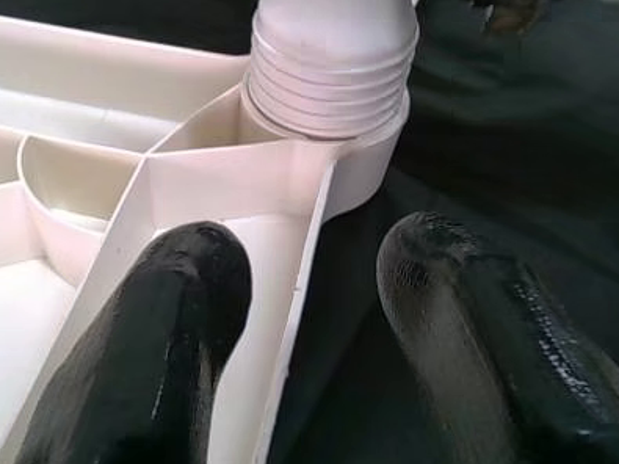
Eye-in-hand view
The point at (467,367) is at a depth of 2.9 in.
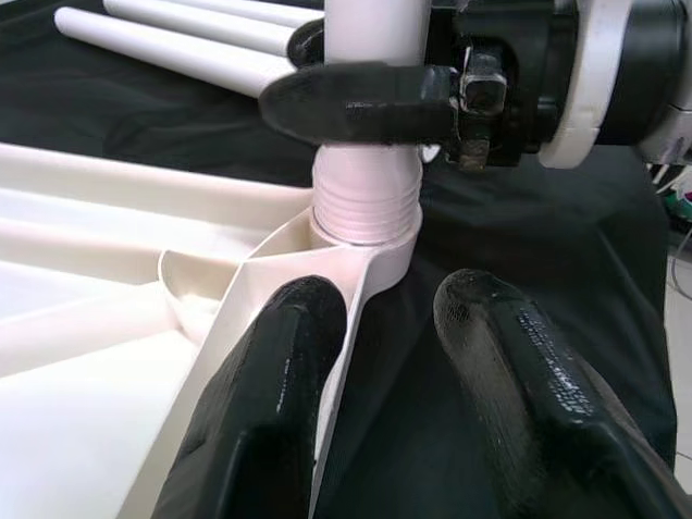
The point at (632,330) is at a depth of 7.3 in.
